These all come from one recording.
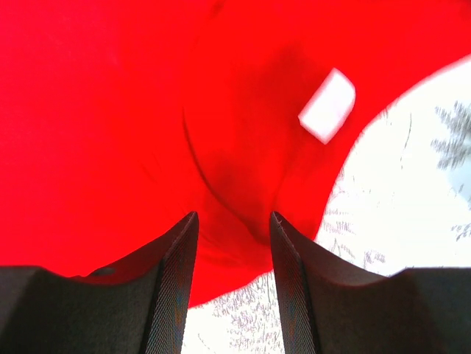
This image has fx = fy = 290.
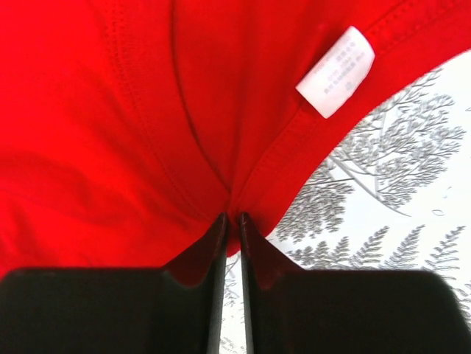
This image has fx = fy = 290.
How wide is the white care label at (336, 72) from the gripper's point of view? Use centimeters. 1.7 centimetres.
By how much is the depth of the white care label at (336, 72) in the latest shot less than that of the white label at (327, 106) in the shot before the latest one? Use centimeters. 3.3 centimetres.
